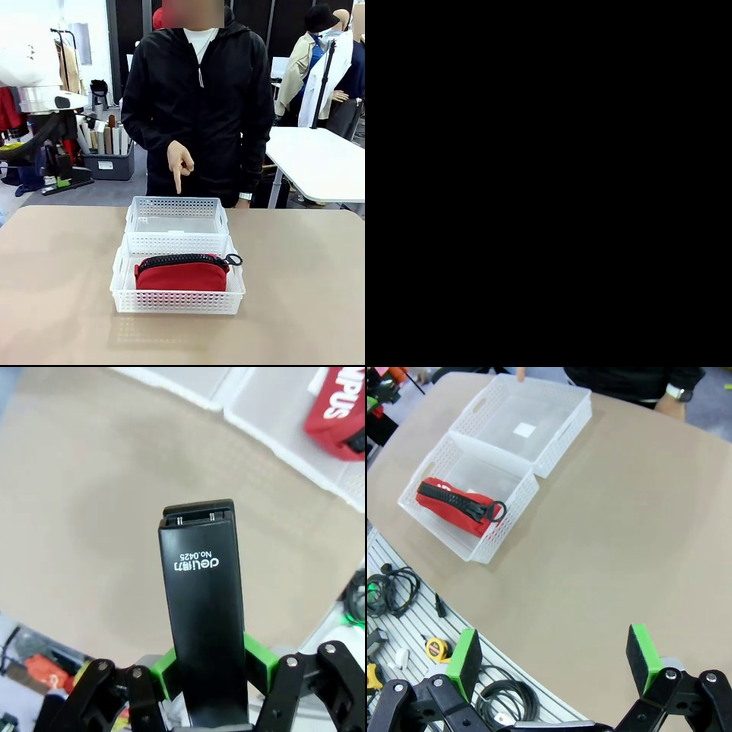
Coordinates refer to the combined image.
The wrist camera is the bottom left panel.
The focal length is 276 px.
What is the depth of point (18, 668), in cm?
143.4
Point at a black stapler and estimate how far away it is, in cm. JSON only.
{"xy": [201, 610], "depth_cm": 10.4}
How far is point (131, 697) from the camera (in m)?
0.089
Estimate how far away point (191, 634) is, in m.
0.107
